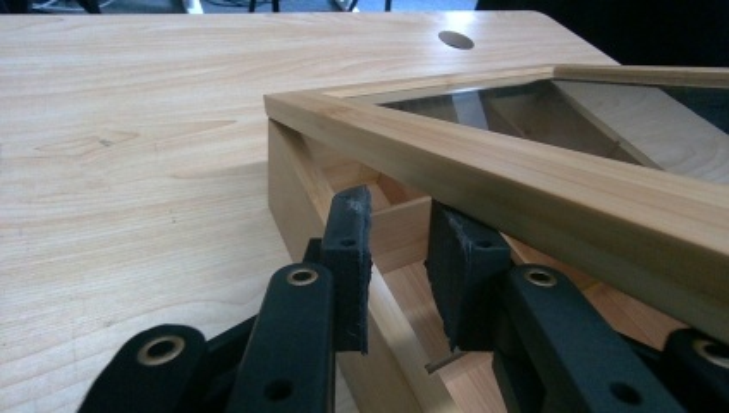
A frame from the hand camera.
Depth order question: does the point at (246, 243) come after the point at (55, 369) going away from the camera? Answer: yes
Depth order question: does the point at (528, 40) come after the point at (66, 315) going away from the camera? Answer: yes
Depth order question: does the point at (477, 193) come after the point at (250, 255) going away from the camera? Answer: no
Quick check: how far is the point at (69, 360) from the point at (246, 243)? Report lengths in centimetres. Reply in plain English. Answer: Close to 10.2 cm.
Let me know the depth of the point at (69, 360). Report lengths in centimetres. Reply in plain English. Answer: Roughly 17.7 cm from the viewpoint.
